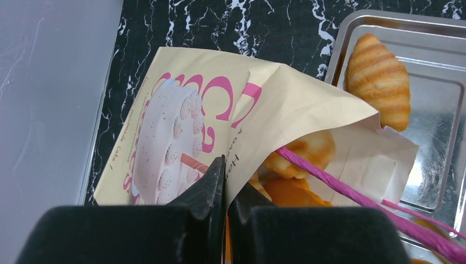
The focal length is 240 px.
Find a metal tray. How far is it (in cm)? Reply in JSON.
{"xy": [424, 39], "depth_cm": 33.5}
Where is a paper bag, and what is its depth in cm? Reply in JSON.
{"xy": [223, 104], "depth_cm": 15.4}
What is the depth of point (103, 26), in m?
0.466
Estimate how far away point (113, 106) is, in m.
0.433
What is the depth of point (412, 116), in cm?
31.7
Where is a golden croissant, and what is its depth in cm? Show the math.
Position in the image: (377, 77)
Opposite edges: (352, 54), (409, 111)
Size in pixels = sqrt((409 - 352)**2 + (111 - 54)**2) = 81 px
Physical size ~ 10.5 cm
Distance from the camera = focal length * physical size / size in pixels = 240 * 10.5 / 81 = 31.1 cm
